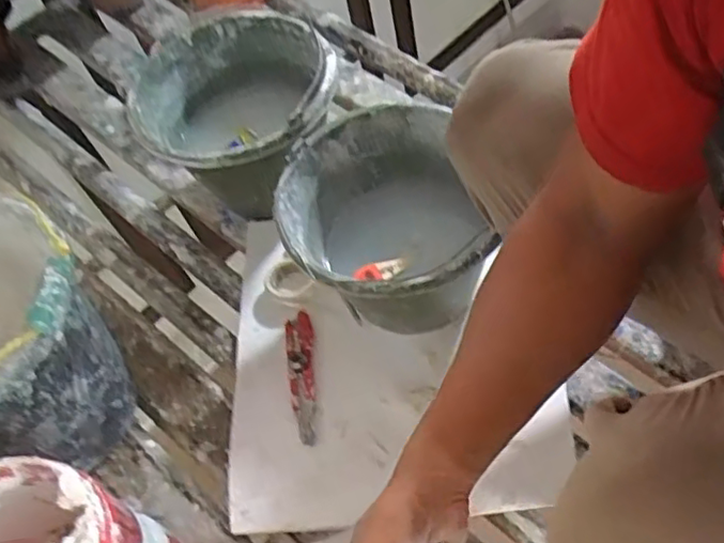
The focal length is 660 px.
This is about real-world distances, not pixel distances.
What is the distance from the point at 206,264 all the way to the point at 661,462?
0.702m

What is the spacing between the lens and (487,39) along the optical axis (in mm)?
2706

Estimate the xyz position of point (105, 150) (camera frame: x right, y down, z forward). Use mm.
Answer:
(-373, -170, 1081)

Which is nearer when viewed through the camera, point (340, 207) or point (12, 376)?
point (12, 376)

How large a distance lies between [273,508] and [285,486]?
0.025 m

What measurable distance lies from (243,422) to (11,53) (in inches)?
27.49

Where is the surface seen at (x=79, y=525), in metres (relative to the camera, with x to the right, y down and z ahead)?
(-0.223, 0.204, 0.534)

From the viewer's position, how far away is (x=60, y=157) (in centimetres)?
109.1

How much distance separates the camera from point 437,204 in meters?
0.833

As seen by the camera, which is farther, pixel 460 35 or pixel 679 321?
pixel 460 35

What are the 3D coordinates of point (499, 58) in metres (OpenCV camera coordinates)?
(0.111, -0.165, 0.539)

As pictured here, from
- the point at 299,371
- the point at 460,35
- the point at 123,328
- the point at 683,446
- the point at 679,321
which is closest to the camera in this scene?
the point at 683,446

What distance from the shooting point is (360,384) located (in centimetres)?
75.5

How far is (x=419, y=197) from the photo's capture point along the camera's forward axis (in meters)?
0.829

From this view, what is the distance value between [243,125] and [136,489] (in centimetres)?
48.6

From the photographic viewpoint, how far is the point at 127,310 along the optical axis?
0.898m

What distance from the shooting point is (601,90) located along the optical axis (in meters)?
0.357

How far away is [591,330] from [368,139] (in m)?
0.409

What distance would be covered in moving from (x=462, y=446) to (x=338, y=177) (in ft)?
1.366

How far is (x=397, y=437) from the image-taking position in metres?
0.713

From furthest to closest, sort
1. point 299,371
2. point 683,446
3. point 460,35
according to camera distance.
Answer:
point 460,35 → point 299,371 → point 683,446

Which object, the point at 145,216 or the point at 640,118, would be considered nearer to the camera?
the point at 640,118

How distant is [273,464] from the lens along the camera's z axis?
711mm
